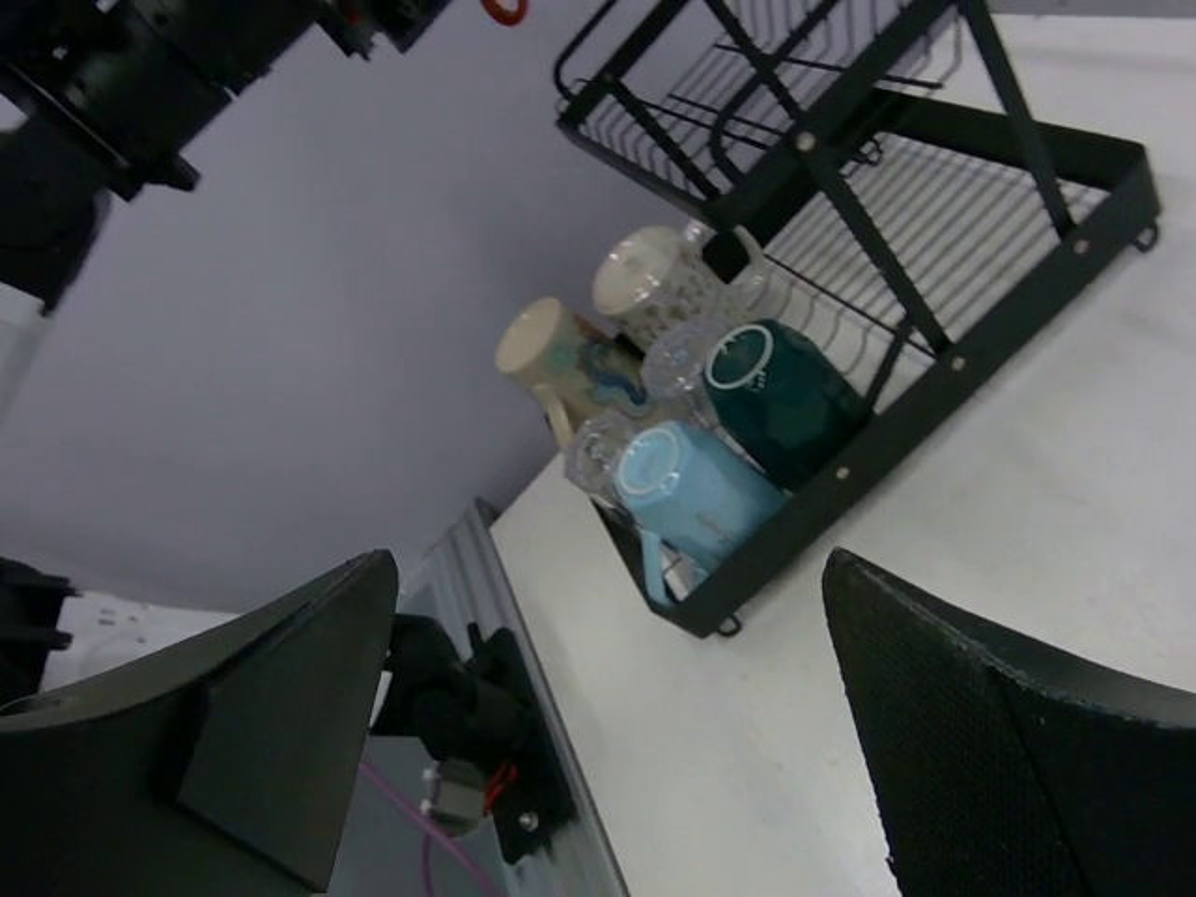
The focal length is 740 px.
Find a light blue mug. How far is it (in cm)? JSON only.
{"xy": [696, 499], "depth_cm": 44.2}
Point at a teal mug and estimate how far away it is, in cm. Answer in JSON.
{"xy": [782, 400], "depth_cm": 43.3}
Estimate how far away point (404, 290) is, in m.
0.672
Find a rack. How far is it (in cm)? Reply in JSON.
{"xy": [927, 225], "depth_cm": 57.1}
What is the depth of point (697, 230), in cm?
57.6
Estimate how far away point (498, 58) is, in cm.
60.0
